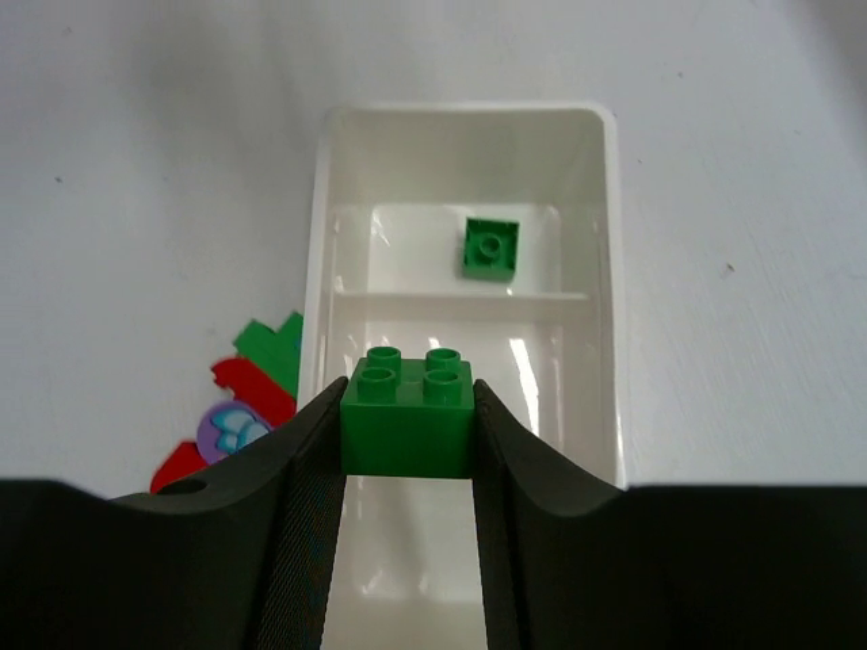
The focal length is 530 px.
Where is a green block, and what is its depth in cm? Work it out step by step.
Pixel: (408, 409)
Edges: (340, 410), (473, 414)
Apparent span = √((473 − 340)² + (414 − 410)²) = 133 px
Actual span ≈ 3.1 cm
Distance = focal length × actual span ÷ apparent span = 530 × 3.1 ÷ 133 = 12.4 cm
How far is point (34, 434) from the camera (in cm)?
33.3
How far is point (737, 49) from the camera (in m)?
0.356
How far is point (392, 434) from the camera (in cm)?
12.3
